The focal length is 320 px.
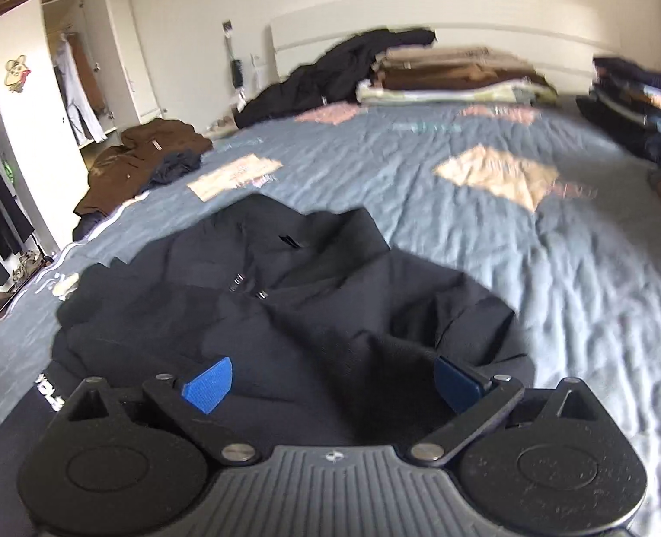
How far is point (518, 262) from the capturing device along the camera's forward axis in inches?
10.98

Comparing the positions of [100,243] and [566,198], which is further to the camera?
[100,243]

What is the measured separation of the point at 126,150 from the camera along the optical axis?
1005 mm

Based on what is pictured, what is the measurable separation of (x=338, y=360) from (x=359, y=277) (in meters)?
0.090

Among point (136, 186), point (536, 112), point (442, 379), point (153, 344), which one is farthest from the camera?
point (136, 186)

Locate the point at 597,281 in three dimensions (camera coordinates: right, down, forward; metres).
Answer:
(0.256, 0.009, 0.232)

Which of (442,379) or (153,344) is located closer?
(442,379)

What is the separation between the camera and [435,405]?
0.147m

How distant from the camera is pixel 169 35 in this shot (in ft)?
4.816

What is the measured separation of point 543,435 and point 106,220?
0.841 metres

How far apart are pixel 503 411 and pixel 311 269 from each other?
9.39 inches

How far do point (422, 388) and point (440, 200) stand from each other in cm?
29.7

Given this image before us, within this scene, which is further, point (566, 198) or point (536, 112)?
point (536, 112)

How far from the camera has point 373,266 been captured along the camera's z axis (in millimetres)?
259

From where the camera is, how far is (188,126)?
3.609 ft

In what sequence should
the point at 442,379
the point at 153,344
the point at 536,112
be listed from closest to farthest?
1. the point at 442,379
2. the point at 153,344
3. the point at 536,112

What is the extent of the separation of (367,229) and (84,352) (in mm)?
298

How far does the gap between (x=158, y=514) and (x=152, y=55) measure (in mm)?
2472

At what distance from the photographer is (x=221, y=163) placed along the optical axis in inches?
29.52

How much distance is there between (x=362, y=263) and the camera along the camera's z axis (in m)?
0.274

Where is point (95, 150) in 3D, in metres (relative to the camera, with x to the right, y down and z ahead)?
(-1.514, -0.781, 1.573)

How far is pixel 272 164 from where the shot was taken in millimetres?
636

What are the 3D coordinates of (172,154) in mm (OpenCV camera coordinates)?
(-441, -325, 788)
